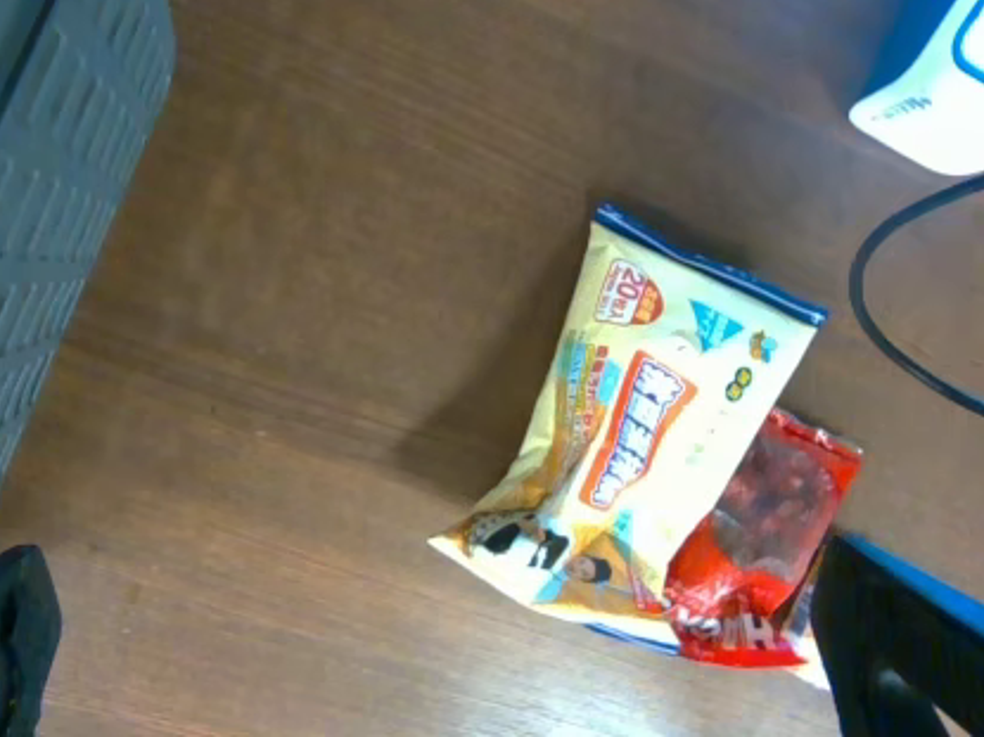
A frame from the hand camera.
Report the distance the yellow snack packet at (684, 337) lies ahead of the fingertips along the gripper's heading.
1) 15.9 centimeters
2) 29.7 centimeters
2) 29.7 centimeters
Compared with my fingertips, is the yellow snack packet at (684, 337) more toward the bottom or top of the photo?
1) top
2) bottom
1) top
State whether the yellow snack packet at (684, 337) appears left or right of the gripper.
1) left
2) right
2) right
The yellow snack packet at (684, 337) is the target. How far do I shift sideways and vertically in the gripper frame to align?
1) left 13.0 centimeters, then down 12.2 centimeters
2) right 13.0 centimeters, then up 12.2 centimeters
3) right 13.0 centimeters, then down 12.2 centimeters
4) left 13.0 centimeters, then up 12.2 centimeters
3) right 13.0 centimeters, then down 12.2 centimeters
